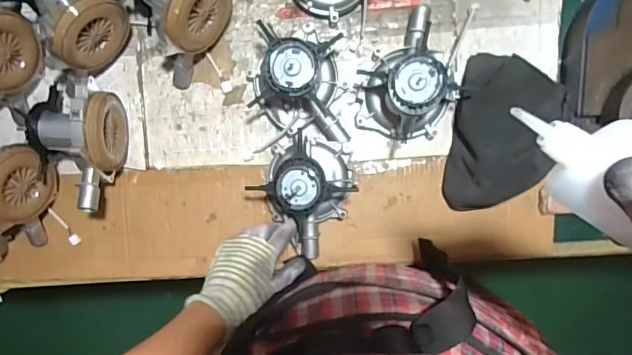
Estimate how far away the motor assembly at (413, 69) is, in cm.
54.5
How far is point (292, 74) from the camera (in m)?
0.513
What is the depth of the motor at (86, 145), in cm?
58.8
